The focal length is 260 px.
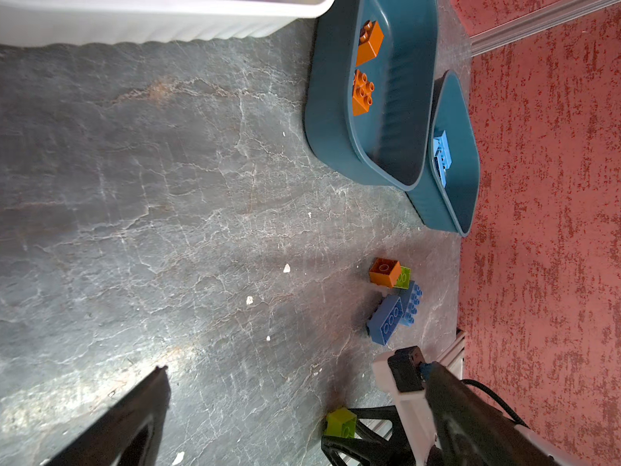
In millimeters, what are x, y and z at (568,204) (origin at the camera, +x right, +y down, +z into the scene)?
(583, -60, 622)

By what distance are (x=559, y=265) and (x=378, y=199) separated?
21.62 inches

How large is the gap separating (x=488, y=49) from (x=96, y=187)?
920 millimetres

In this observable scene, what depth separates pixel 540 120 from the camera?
25.61 inches

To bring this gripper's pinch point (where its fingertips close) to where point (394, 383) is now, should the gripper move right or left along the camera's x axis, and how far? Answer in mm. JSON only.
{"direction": "right", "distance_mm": 86}

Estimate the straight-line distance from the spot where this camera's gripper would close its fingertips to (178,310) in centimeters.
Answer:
12.7

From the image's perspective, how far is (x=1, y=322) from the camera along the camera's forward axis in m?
0.122

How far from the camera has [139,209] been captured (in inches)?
6.43

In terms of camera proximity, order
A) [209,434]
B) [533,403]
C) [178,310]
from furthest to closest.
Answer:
1. [533,403]
2. [209,434]
3. [178,310]

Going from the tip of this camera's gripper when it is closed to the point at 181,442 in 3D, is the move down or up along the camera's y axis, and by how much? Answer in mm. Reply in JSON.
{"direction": "down", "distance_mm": 95}

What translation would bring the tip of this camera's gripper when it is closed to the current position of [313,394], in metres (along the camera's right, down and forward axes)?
(0.008, 0.120, 0.204)

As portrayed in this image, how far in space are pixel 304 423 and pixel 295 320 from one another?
0.367ft

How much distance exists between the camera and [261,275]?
237 millimetres

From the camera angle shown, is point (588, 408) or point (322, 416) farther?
point (588, 408)

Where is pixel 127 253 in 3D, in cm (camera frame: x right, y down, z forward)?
(-11.6, 1.2, 16.0)

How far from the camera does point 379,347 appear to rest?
15.96 inches

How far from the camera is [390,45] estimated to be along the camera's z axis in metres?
0.368

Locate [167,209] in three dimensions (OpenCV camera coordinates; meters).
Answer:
(-0.099, -0.015, 0.176)

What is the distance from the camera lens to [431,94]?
330mm

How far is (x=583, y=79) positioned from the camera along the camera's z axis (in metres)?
0.602

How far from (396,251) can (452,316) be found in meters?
0.363

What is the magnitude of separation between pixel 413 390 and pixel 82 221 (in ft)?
0.962

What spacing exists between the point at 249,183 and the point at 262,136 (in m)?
0.042

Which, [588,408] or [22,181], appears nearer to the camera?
[22,181]

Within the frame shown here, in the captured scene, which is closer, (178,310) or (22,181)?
(22,181)

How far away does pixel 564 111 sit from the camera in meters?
0.623

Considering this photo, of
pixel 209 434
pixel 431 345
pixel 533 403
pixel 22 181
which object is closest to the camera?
pixel 22 181
